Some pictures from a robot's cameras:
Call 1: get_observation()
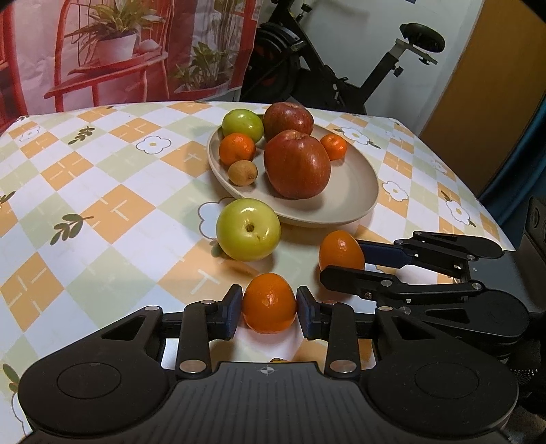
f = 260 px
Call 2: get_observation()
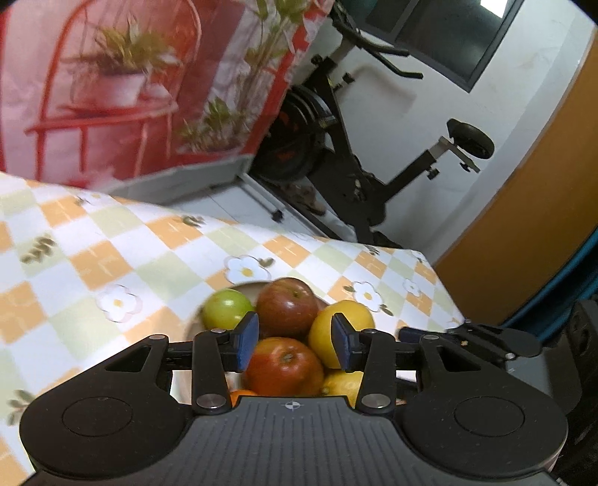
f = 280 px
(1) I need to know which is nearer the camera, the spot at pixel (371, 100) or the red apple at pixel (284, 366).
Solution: The red apple at pixel (284, 366)
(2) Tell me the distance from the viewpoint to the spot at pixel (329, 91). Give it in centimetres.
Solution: ~103.3 centimeters
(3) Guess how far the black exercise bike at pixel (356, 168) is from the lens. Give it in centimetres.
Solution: ~93.9 centimeters
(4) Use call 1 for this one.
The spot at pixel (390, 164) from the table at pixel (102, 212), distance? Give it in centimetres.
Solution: ~39.7 centimeters
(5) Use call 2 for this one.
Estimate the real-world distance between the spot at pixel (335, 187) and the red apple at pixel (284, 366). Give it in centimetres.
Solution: ~110.5 centimeters
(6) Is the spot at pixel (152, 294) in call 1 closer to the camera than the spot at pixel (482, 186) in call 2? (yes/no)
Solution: Yes
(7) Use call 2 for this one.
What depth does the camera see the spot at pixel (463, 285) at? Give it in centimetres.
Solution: ~75.8 centimeters
